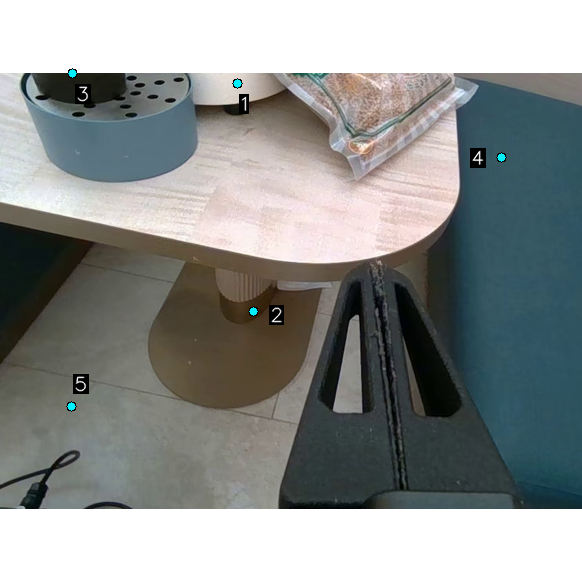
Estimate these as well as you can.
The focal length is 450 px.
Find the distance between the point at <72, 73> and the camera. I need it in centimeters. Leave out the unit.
32.1
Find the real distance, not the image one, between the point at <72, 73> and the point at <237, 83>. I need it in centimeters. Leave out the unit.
13.8
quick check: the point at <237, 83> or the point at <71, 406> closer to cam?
point at <237, 83>
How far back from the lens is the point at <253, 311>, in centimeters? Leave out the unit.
115.2
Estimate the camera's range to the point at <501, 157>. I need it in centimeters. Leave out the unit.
100.9
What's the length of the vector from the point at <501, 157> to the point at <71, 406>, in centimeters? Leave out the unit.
111.8
